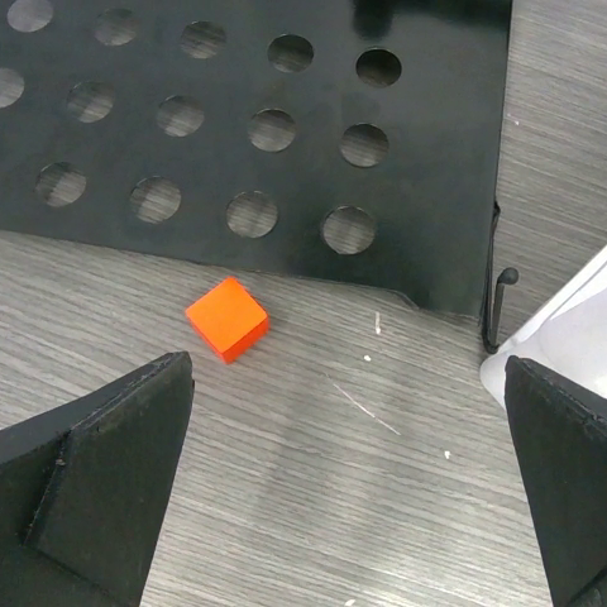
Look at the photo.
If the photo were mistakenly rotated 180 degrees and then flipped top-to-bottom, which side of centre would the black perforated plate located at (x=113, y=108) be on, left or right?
Right.
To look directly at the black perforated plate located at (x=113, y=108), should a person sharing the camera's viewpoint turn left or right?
Left.
